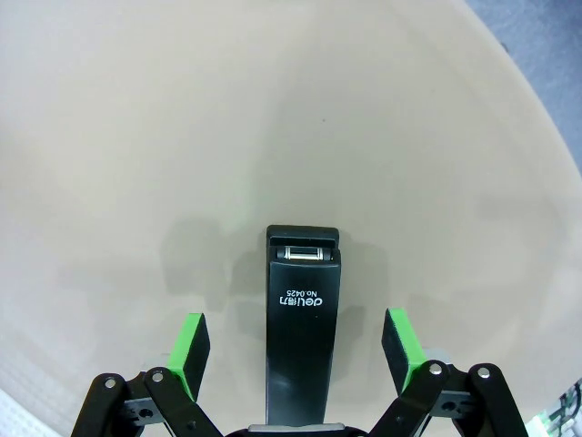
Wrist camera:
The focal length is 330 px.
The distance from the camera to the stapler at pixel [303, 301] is 0.124 m.
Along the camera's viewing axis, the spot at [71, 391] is 0.213 m out.
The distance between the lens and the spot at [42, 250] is 0.159 m.
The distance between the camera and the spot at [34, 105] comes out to 0.127 m.
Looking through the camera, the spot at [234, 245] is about 0.155 m away.
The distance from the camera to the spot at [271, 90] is 0.128 m.
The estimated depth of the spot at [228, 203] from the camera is 0.147 m.
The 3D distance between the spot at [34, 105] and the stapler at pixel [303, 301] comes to 0.166 m.
